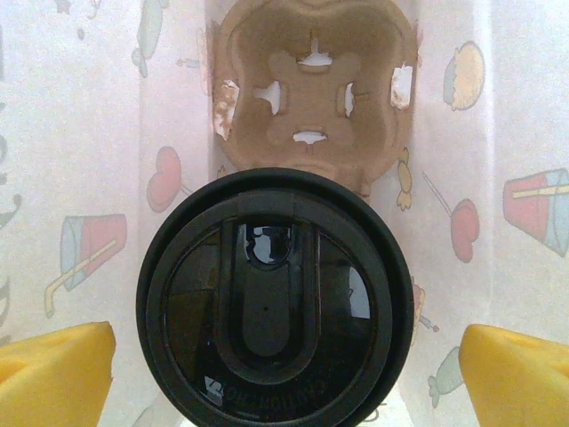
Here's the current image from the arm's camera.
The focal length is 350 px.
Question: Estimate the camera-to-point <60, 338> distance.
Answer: I'd say 80 mm.

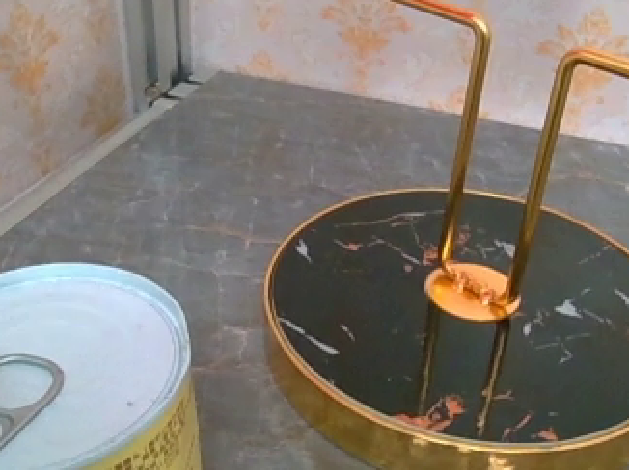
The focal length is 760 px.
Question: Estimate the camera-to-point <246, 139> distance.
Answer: I'd say 424 mm.

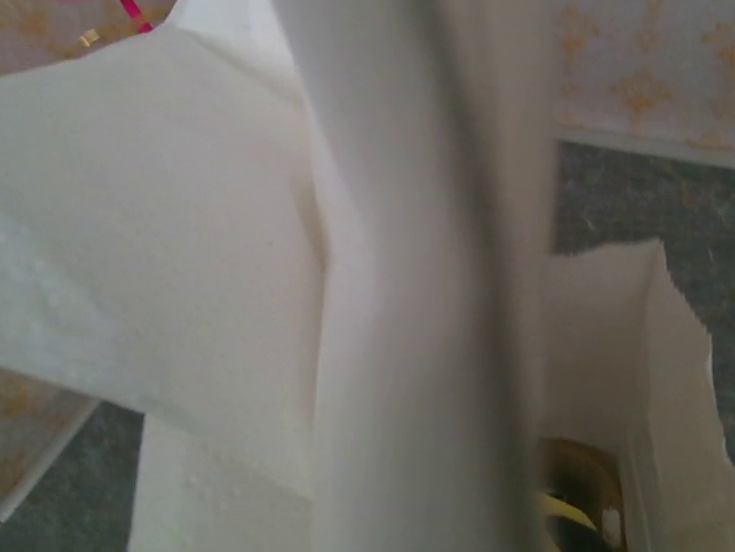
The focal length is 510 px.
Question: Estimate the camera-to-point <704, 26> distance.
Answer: I'd say 418 mm.

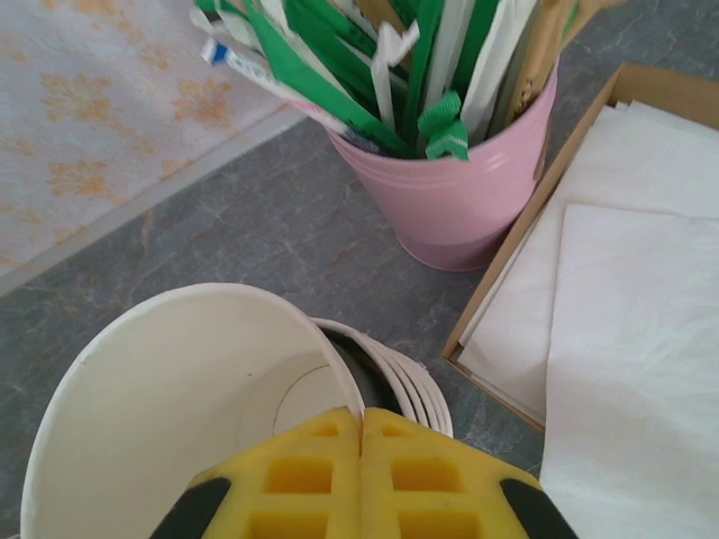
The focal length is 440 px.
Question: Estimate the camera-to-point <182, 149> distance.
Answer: I'd say 429 mm.

